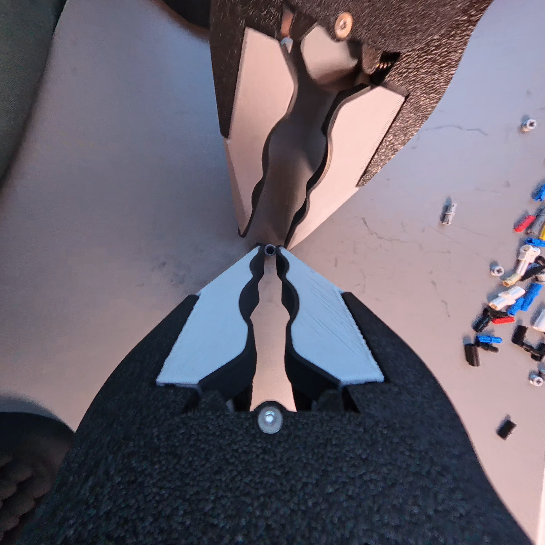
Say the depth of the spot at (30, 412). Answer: 0.175 m
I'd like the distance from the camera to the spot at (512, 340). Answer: 0.184 m
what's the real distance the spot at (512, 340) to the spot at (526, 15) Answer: 0.250 m
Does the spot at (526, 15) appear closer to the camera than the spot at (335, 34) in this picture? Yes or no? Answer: No
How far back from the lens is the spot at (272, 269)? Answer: 0.178 m
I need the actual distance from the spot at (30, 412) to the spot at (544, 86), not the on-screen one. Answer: 0.468 m
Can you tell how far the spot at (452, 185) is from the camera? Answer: 0.178 m
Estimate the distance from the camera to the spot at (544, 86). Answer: 0.177 m
